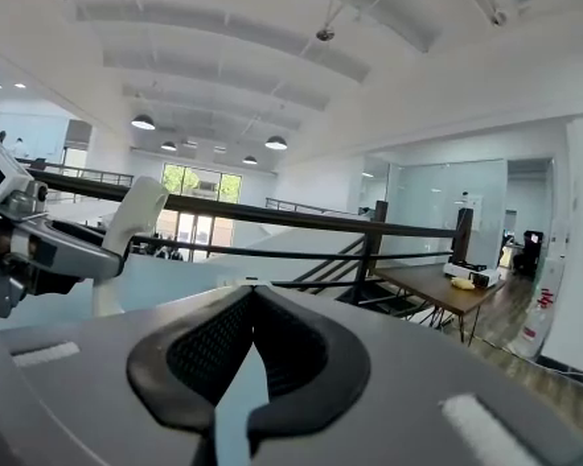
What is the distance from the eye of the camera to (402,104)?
103.55 inches

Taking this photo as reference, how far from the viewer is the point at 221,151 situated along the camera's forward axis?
6.023 meters

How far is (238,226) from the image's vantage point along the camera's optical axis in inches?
319.35

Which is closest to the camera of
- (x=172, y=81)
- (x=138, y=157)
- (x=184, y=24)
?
(x=184, y=24)

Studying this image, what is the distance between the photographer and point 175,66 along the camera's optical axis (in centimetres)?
290.8

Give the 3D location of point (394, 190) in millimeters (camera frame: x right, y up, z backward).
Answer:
(2647, 978, -4853)

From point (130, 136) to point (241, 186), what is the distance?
13.849ft

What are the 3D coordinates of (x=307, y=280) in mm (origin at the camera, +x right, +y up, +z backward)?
(237, -696, -2981)

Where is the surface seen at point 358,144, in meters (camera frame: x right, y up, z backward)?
(1.369, 1.663, -3.611)

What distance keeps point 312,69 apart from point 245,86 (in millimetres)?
1620

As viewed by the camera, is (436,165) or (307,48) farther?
(436,165)

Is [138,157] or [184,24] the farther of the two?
[138,157]

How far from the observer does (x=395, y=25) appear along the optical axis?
163.8 centimetres

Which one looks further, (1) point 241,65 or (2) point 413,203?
(2) point 413,203

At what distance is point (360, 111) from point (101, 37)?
18.526ft

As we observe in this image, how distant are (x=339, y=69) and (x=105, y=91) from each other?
5594 mm

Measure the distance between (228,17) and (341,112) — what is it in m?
3.049

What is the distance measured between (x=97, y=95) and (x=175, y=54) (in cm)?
230.8

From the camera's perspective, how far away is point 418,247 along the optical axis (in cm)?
417.5

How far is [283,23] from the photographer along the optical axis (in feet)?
6.591

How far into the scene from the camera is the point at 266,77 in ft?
11.575

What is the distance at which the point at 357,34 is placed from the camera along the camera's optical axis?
6.893ft

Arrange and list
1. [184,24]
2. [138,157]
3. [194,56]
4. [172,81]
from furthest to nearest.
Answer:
[138,157] > [172,81] > [194,56] > [184,24]
